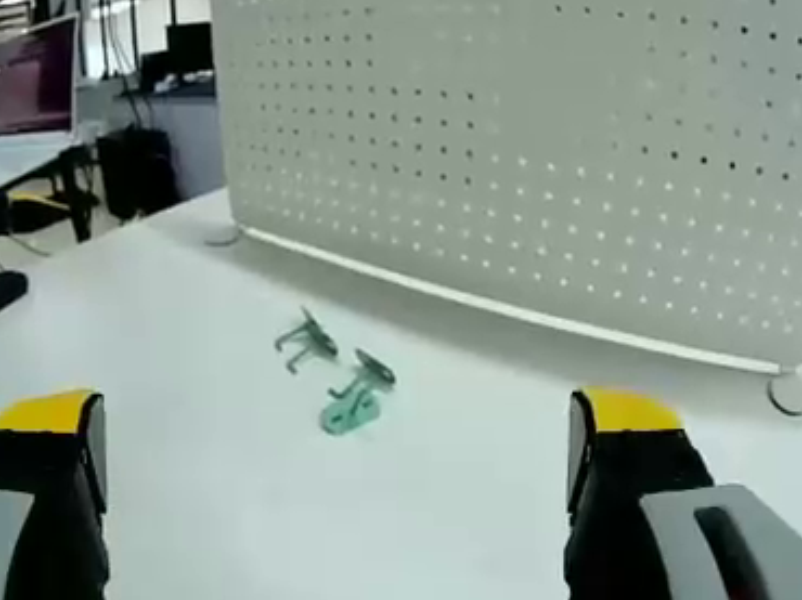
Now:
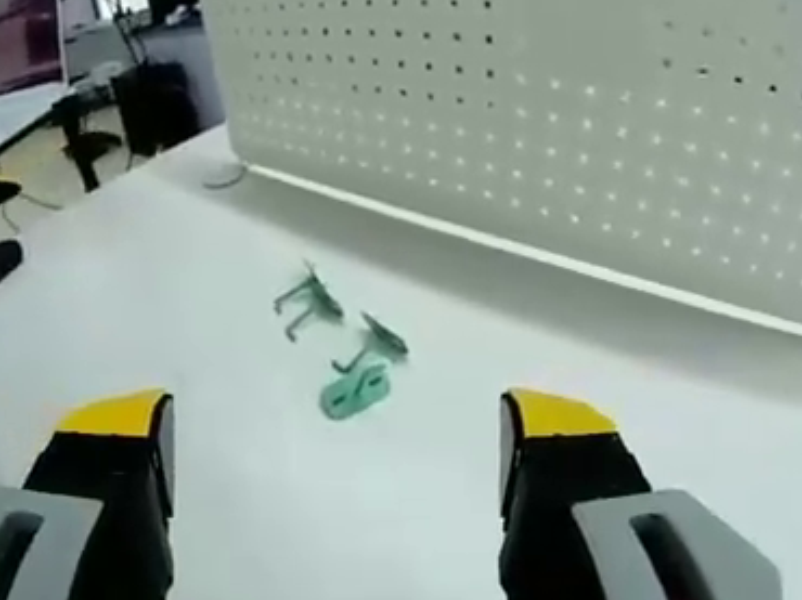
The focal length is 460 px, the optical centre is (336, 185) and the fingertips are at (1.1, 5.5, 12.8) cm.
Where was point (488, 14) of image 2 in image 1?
[472, 104]
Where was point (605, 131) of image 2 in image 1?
[564, 201]
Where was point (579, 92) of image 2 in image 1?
[543, 168]
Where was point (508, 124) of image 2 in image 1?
[482, 196]
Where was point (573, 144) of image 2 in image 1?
[536, 212]
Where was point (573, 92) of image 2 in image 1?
[538, 169]
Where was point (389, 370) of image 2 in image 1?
[379, 396]
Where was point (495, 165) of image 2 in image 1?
[470, 232]
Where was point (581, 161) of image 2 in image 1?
[543, 226]
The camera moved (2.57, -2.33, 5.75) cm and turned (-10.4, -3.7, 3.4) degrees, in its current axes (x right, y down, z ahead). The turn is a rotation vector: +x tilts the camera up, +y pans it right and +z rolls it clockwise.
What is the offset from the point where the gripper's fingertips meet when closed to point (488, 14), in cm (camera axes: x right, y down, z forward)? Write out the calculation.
Match in image 1: (472, 104)
Lens distortion: too large to triangulate
Depth ≈ 29.2 cm
Right of the camera ≈ 10.6 cm
Down from the camera ≈ -11.9 cm
From the fingertips = (right, down, depth) - fingertips = (10.6, -11.9, 29.2) - (1.1, 5.5, 12.8) = (9.5, -17.4, 16.4) cm
Would closing now pinch that exact spot? no
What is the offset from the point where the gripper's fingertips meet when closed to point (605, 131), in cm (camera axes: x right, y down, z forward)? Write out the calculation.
Match in image 1: (564, 201)
Lens distortion: too large to triangulate
Depth ≈ 27.3 cm
Right of the camera ≈ 18.4 cm
Down from the camera ≈ -3.7 cm
From the fingertips = (right, down, depth) - fingertips = (18.4, -3.7, 27.3) - (1.1, 5.5, 12.8) = (17.3, -9.2, 14.5) cm
Would closing now pinch that exact spot? no
